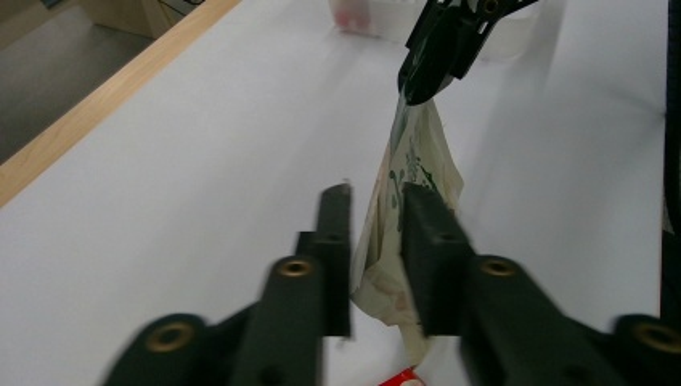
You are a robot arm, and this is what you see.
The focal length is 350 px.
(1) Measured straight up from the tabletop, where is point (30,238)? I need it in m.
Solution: Its height is 0.000 metres.
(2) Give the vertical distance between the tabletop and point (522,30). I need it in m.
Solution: Its height is 0.034 metres.
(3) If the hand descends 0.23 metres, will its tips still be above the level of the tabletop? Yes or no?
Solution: No
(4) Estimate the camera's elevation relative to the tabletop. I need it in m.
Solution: The camera is at 0.236 metres.
